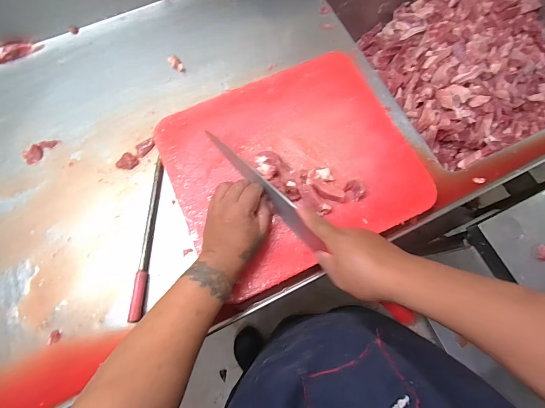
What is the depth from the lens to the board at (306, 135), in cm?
51.3
